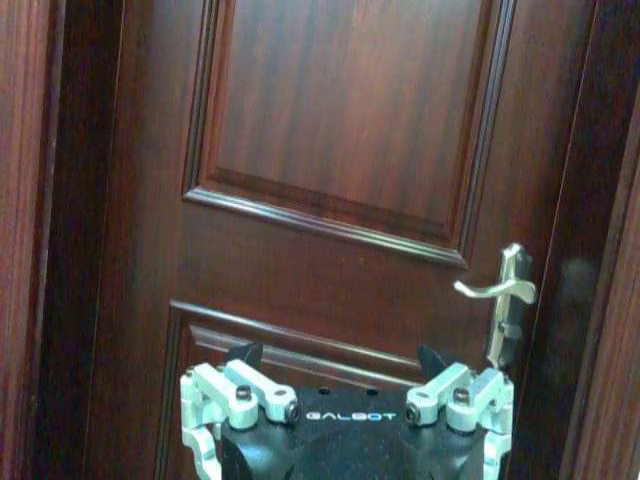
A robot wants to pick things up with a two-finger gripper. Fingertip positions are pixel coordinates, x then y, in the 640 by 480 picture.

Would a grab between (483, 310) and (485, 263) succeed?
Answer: Yes

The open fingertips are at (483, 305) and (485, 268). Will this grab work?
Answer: Yes

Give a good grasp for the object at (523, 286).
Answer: [[483, 302], [485, 272]]

